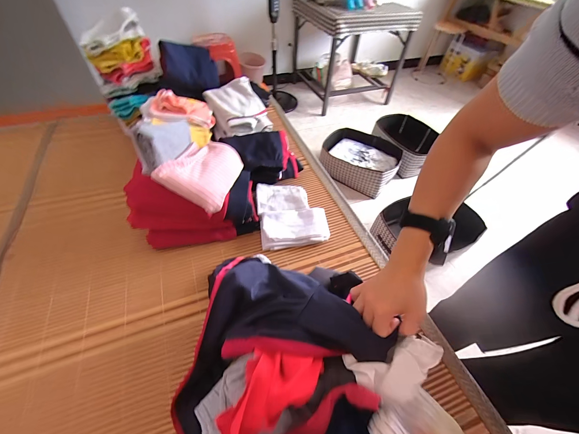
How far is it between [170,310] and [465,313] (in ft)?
2.422

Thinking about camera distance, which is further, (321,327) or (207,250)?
(207,250)

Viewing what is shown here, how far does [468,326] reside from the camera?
2.188ft

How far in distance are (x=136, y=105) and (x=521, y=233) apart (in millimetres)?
1626

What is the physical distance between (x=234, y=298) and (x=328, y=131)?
1738 mm

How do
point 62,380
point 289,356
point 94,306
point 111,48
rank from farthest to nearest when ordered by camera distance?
point 111,48 > point 94,306 > point 62,380 > point 289,356

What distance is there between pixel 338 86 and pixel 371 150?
1.052 meters

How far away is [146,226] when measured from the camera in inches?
23.47

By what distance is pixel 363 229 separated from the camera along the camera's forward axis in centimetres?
72.2

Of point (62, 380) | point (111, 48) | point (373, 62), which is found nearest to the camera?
point (62, 380)

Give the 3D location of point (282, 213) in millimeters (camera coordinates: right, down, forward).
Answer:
(-19, -10, 681)

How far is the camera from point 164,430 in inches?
16.69

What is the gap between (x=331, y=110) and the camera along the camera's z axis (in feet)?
7.031

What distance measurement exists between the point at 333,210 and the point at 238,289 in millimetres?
393

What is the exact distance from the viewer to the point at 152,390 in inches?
17.73

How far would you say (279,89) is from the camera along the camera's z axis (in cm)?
238.2

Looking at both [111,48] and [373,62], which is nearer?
[111,48]

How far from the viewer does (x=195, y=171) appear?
567mm

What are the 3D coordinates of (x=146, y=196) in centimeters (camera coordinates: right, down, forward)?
(-31.2, -4.5, 54.6)

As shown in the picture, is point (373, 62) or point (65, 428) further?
point (373, 62)

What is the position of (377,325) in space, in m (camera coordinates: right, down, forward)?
(0.121, 0.150, 0.343)

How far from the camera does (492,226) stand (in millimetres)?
1125

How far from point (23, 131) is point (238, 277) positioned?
1082 mm
